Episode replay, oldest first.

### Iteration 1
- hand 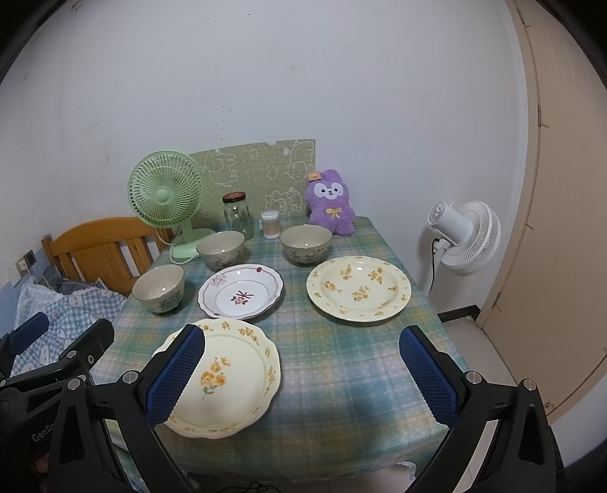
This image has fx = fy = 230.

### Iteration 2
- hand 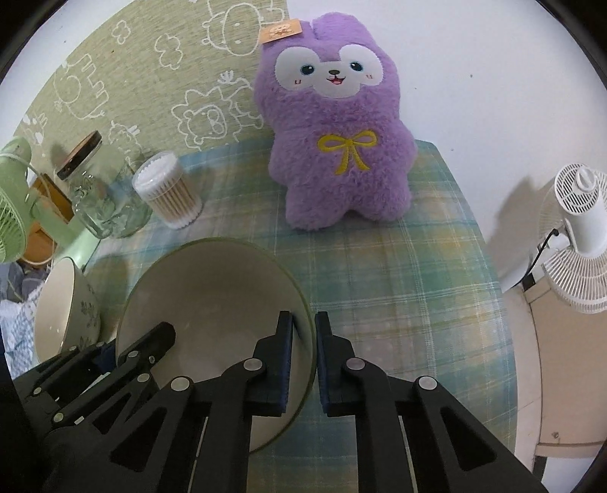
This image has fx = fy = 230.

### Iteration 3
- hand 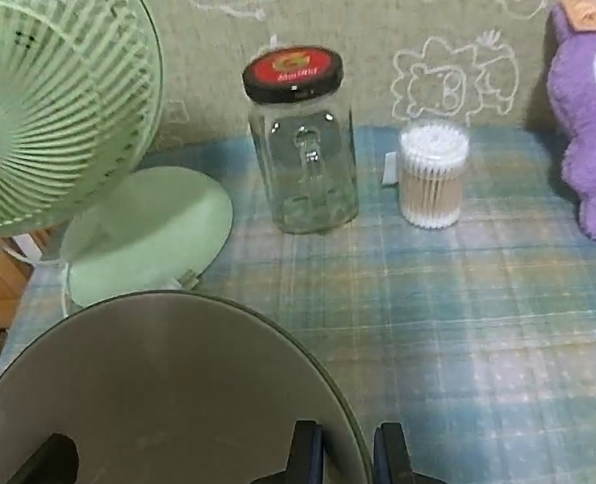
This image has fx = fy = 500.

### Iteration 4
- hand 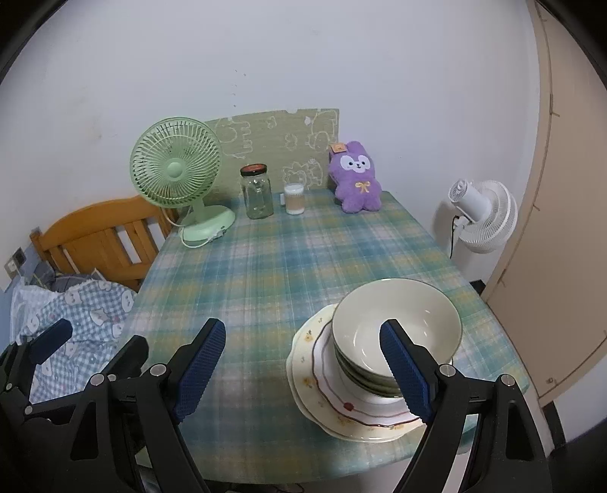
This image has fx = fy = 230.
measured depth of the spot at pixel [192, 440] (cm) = 21.1
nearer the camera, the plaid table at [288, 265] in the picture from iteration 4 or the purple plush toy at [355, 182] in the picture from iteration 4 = plaid table
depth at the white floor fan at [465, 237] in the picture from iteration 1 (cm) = 66.2
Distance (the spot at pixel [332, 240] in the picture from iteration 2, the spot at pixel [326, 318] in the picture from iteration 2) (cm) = 10.8
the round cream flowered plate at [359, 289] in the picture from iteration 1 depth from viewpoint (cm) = 47.5
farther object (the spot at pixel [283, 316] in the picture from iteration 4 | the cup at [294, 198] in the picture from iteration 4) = cup at [294, 198] in the picture from iteration 4
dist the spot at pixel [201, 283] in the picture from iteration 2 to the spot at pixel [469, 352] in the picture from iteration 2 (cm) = 21.0
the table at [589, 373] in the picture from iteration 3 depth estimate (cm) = 28.8
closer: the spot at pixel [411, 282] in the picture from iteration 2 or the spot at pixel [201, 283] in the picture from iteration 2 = spot at pixel [201, 283] in the picture from iteration 2
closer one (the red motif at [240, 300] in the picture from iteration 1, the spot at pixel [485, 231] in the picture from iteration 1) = red motif at [240, 300] in the picture from iteration 1
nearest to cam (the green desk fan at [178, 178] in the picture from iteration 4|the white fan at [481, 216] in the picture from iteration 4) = green desk fan
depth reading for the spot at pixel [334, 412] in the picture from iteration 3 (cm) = 10.6
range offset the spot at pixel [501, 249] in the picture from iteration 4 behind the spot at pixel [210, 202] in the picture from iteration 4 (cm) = 29.1
